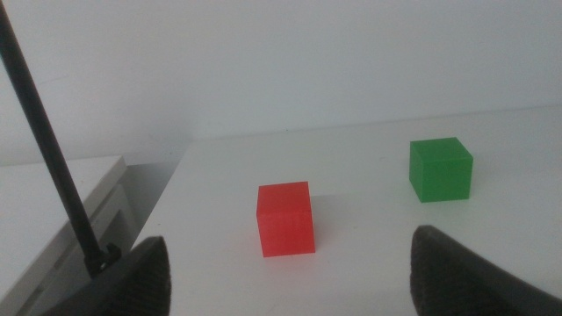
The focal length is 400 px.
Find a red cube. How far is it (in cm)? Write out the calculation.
Location: (284, 211)
Edge pixels: (281, 183), (287, 253)
Size in pixels = sqrt((287 - 281)^2 + (253 - 183)^2) = 70 px
True size ≈ 6.9 cm
Depth = focal length * true size / size in pixels = 400 * 6.9 / 70 = 39.4 cm
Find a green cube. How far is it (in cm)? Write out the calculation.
Location: (440, 156)
Edge pixels: (409, 172), (472, 167)
Size in pixels = sqrt((472 - 409)^2 + (172 - 167)^2) = 63 px
True size ≈ 6.6 cm
Depth = focal length * true size / size in pixels = 400 * 6.6 / 63 = 41.9 cm
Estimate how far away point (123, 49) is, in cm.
59.9
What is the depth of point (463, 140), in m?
0.568
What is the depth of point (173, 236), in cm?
44.5
